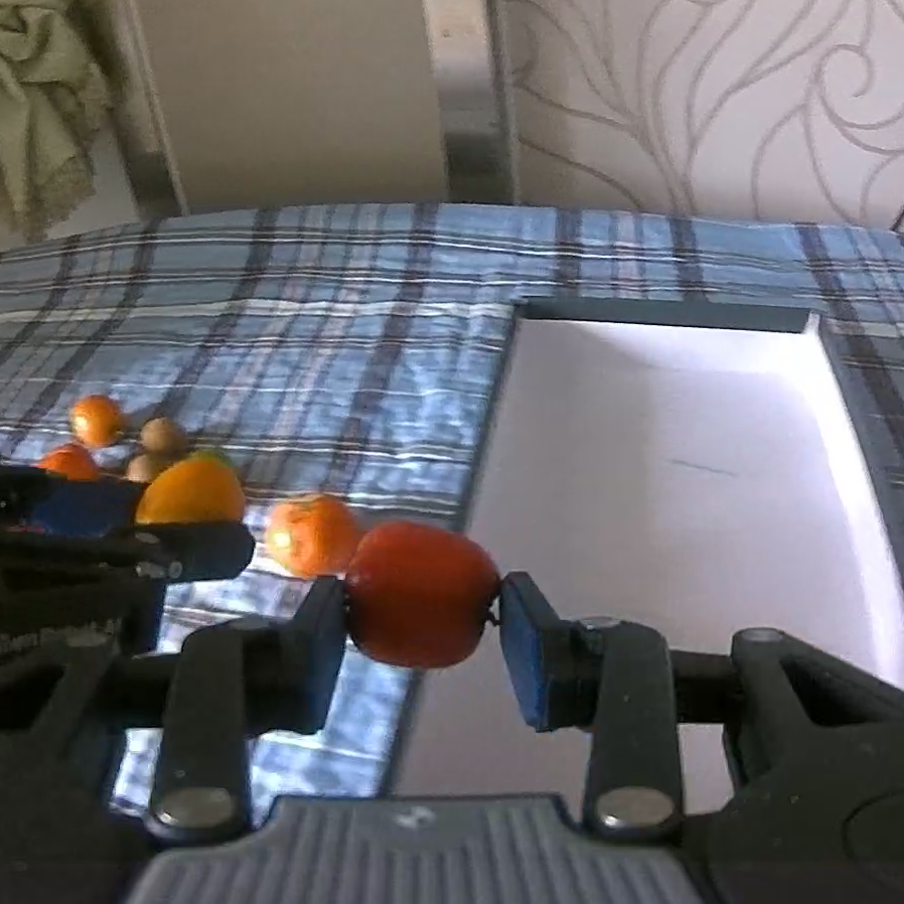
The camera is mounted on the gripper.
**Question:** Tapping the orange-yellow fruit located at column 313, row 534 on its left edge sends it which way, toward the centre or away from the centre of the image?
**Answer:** Toward the centre.

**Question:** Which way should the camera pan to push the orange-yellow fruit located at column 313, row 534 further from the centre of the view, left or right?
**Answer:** Right.

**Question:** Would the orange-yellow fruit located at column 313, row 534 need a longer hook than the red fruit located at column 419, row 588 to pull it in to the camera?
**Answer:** Yes.

